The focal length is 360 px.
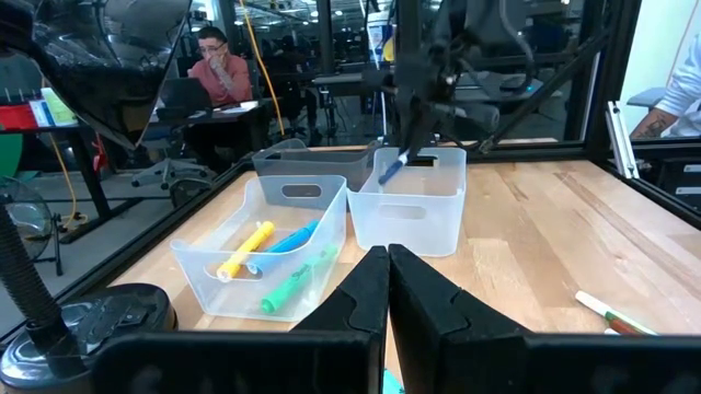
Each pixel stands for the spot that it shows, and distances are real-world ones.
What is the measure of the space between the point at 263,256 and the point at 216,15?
2.926 m

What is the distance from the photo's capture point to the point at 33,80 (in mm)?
2254

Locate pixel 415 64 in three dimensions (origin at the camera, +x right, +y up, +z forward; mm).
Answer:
(72, 161, 413)

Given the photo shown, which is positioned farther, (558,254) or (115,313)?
(558,254)

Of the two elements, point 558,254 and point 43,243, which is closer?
point 558,254

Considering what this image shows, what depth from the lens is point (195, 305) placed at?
36.8 centimetres

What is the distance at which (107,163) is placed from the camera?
3.517 meters

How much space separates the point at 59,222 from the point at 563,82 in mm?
3151

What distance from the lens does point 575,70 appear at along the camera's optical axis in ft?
2.041

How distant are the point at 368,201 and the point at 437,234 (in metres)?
0.089

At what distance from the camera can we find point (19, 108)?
211.6 centimetres

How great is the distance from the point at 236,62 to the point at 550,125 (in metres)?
2.008

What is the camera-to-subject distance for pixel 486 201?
54.4cm

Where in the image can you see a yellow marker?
(245, 251)

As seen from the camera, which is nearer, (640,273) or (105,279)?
(640,273)

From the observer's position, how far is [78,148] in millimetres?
2435

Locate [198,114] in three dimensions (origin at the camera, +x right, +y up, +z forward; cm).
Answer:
(-89.3, 50.1, 203.4)

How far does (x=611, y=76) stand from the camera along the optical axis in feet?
2.011
